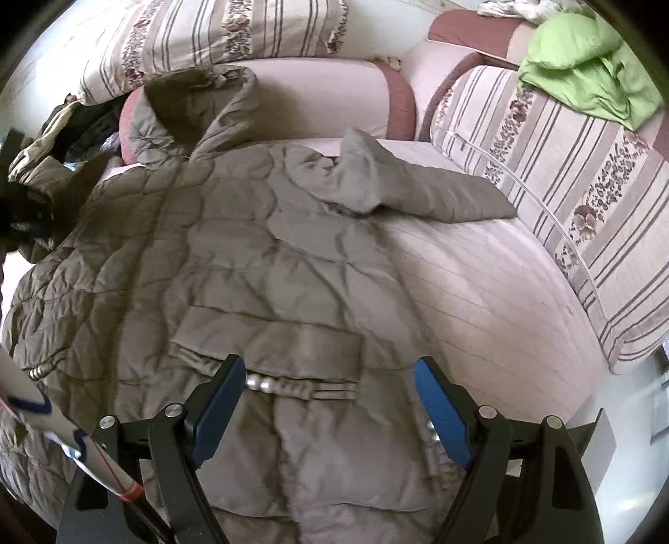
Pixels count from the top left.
Question: How far does the camera sit from the surface at (312, 497)? Give it in inches.
Answer: 4.6 inches

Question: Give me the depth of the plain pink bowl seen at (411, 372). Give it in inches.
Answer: plain pink bowl not visible

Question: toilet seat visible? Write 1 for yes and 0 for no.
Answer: 0

Question: Tell me the distance between the camera and the surface at (166, 266). Give it in inches.
Answer: 8.5 inches

